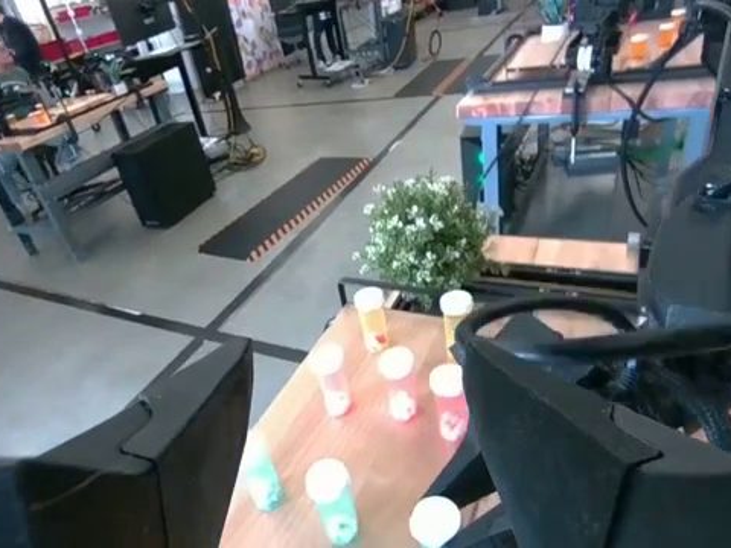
> Is the pale blue-green medicine bottle at 328,477 still farther away than 4 in along the line the tool tip is pointing?
yes
> To center the pale blue-green medicine bottle at 328,477 on the gripper's axis, what sideways and vertical motion is required? Round it.
left 0 in, then down 7 in
